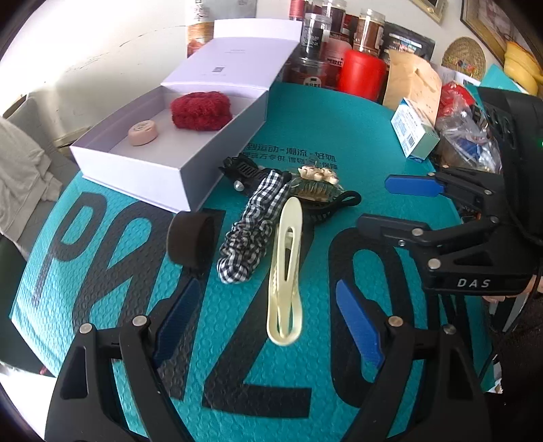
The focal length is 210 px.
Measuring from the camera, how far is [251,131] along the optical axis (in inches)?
12.40

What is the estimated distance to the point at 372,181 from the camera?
282 mm

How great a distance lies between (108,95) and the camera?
54.5cm

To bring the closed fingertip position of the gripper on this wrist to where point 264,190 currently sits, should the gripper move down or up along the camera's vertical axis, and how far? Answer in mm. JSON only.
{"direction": "up", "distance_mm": 61}

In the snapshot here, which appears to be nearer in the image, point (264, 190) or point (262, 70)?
point (264, 190)

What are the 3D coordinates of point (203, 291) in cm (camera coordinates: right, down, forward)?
(-5.7, 6.5, 17.5)

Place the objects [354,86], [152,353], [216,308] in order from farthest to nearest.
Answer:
[354,86], [216,308], [152,353]

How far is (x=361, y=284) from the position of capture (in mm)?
186

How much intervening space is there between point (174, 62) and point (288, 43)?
0.396m

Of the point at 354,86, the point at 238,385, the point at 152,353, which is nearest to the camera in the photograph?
the point at 152,353

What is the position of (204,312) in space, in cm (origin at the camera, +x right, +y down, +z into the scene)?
(-5.3, 8.1, 16.2)

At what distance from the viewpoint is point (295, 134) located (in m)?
0.340

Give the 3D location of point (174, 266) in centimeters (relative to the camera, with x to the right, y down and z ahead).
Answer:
(-9.0, 4.6, 18.6)

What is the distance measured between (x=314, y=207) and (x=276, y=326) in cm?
13.0

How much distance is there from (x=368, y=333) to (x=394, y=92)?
54.6 centimetres

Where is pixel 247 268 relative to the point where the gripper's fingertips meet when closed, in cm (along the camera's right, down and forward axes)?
(-1.6, 0.6, 3.9)

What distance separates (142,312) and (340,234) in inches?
8.63

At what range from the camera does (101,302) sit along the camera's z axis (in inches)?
5.89

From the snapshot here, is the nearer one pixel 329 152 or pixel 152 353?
pixel 152 353

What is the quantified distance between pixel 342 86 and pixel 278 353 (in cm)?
56.6

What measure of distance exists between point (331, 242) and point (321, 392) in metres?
0.151

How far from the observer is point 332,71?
0.435 meters

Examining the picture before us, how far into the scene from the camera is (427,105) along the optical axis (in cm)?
29.6

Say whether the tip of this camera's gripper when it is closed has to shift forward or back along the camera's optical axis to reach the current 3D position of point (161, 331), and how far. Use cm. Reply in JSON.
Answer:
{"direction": "back", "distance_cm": 6.4}

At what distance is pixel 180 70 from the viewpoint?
0.365 metres

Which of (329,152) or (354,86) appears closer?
(329,152)

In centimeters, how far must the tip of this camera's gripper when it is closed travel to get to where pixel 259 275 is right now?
6.0
